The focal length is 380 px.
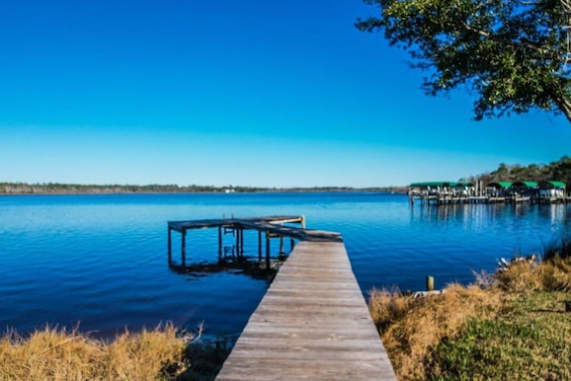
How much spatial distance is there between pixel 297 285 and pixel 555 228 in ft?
105

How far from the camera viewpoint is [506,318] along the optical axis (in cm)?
706

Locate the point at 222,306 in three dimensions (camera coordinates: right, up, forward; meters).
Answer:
(-2.01, -3.72, 12.15)

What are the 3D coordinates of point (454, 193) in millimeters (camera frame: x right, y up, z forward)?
(29891, -641, 66424)

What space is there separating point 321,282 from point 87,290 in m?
10.7

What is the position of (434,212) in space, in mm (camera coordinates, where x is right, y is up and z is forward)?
(19533, -2943, 49492)

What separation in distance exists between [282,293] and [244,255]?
16.4 meters

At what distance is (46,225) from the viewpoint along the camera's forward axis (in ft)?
128

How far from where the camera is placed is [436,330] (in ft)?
20.9

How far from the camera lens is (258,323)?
17.1ft

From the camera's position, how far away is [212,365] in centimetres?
643

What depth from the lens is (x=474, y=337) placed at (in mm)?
6256

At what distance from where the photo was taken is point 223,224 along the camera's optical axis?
72.5ft

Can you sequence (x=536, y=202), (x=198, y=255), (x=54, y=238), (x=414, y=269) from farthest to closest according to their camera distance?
(x=536, y=202), (x=54, y=238), (x=198, y=255), (x=414, y=269)

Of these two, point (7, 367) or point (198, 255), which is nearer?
point (7, 367)

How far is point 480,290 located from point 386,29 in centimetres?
773

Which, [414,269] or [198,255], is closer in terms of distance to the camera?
[414,269]

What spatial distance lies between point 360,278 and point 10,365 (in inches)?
458

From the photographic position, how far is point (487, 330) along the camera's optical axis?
256 inches

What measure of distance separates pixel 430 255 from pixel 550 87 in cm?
1207

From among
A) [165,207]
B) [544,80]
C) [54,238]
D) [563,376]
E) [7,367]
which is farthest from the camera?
[165,207]

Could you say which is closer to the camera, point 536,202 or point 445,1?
point 445,1

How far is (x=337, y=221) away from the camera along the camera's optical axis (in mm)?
41298
